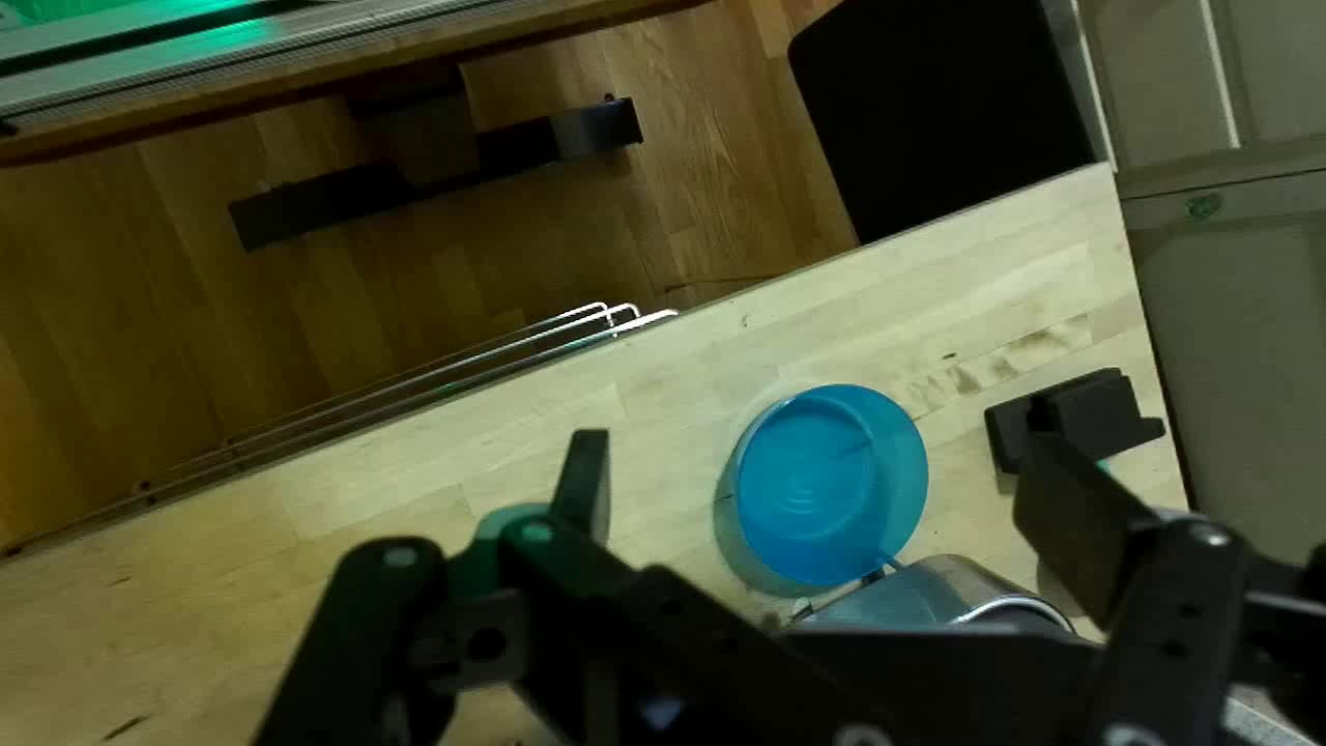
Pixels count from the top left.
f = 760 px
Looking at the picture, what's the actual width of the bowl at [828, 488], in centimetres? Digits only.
11.5
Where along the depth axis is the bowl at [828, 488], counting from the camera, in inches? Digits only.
18.9
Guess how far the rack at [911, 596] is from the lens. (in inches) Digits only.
16.1
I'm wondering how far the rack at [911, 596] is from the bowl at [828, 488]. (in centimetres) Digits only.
9.1
